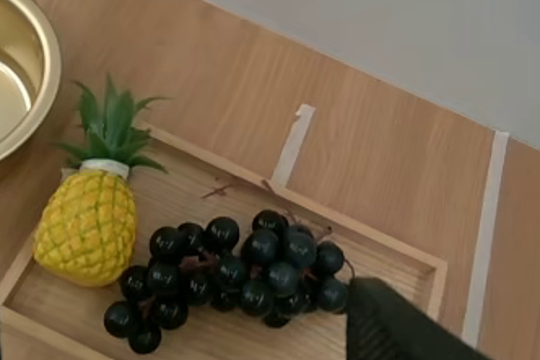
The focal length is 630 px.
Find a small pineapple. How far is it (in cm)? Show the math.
Position in the image: (88, 222)
Opposite edges: (71, 280), (131, 94)
Size in pixels = √((131 − 71)² + (280 − 94)²) = 195 px
Real size ≈ 11.5 cm
Depth = focal length × real size ÷ size in pixels = 630 × 11.5 ÷ 195 = 37.2 cm
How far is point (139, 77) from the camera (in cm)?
49.3
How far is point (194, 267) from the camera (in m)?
0.38
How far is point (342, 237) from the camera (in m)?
0.45
